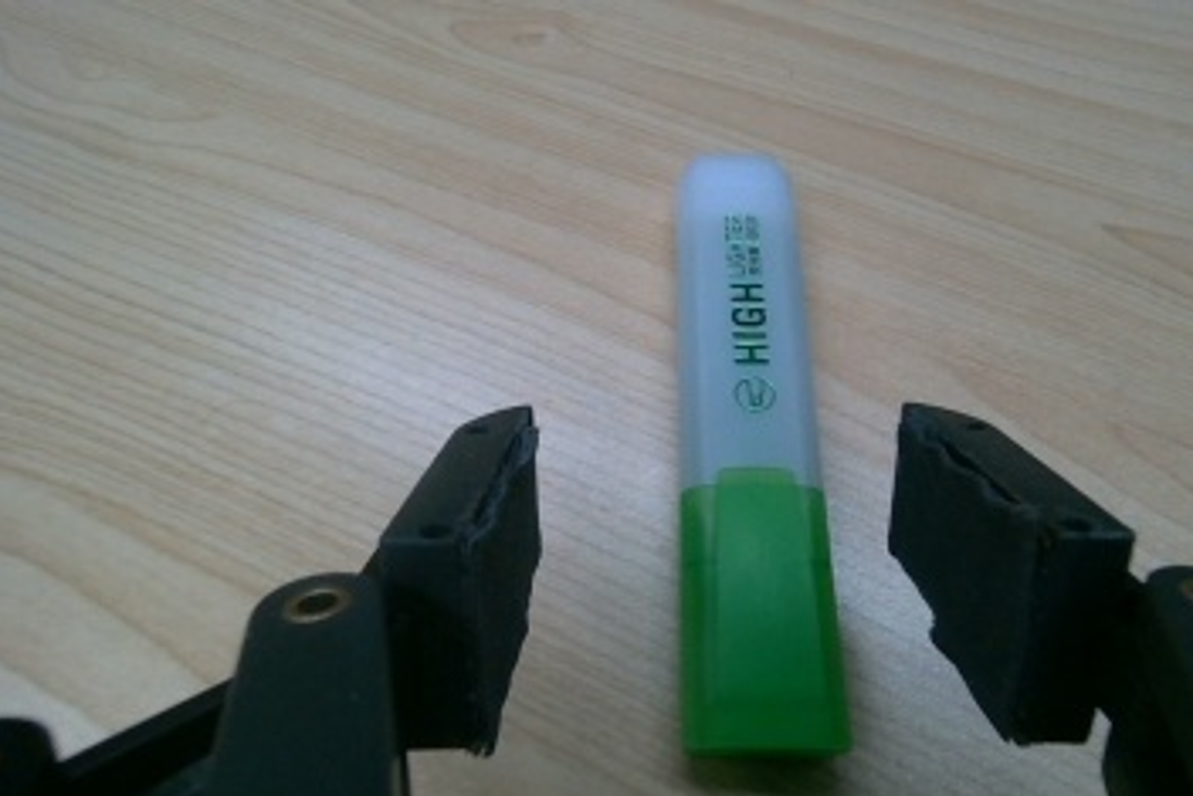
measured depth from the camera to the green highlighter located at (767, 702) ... 104 millimeters
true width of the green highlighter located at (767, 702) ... 22 millimeters
